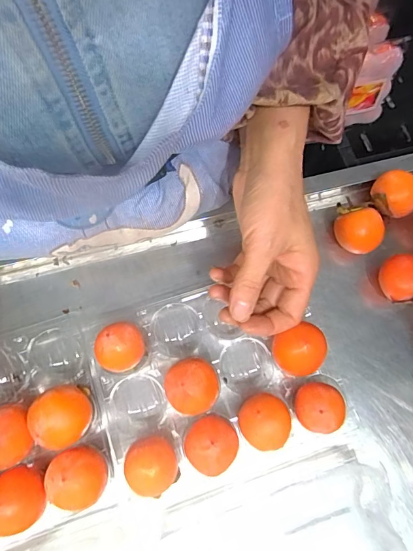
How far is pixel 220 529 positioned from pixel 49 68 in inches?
13.86

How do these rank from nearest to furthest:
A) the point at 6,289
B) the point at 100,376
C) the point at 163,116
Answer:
the point at 163,116 < the point at 100,376 < the point at 6,289

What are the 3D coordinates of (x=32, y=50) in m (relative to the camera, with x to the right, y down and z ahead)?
(-0.065, -0.084, 0.147)

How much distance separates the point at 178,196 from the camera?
32.1cm

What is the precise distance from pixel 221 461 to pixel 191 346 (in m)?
0.104

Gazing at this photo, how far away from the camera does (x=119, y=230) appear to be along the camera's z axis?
1.052 ft

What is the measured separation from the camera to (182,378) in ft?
1.046

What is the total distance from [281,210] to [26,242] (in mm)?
200

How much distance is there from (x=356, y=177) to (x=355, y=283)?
110 millimetres

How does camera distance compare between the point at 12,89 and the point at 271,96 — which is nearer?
the point at 12,89

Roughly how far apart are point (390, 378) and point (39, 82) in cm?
35.5

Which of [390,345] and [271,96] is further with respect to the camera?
[390,345]

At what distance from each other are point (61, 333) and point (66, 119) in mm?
247

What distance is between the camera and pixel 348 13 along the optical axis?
0.886ft

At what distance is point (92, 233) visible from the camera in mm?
313

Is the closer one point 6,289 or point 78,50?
point 78,50

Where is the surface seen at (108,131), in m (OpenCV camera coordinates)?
(-0.046, -0.068, 0.189)

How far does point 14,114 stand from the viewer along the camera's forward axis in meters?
0.165

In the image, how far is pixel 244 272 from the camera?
0.878 ft

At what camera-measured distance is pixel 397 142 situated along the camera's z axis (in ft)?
2.327

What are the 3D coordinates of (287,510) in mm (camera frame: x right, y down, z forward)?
(66, 192, 350)

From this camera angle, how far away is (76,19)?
0.144m

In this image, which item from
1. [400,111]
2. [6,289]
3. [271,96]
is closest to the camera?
[271,96]
